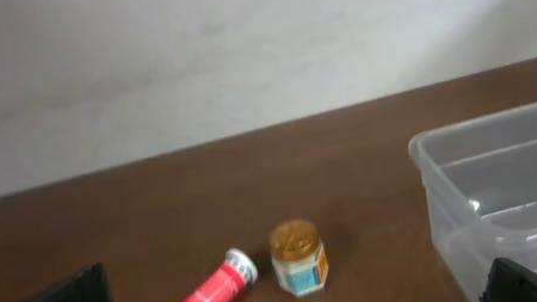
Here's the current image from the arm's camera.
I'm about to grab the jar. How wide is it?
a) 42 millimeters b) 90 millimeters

a)

